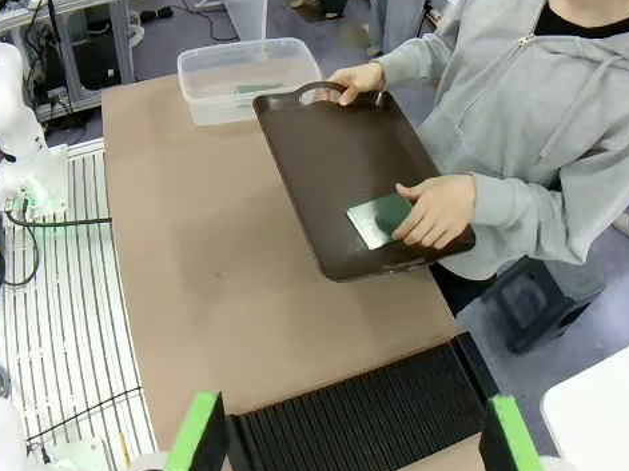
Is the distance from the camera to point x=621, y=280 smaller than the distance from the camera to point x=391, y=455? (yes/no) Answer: No.
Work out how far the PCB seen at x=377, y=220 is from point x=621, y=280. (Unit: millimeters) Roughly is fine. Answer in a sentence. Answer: Point x=621, y=280 lies at a distance from the PCB seen at x=377, y=220 of about 2007 mm.
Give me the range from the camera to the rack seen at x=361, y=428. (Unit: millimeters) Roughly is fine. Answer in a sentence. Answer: The rack seen at x=361, y=428 appears at a camera distance of 744 mm.
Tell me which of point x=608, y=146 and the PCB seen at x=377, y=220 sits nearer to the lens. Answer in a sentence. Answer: From the camera's viewpoint, the closer of point x=608, y=146 and the PCB seen at x=377, y=220 is point x=608, y=146.
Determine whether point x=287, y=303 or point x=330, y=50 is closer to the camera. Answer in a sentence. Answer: Weighing point x=287, y=303 against point x=330, y=50 for camera distance, the nearer is point x=287, y=303.
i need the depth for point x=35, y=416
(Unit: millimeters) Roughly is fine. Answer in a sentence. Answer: Point x=35, y=416 sits 822 mm from the camera.
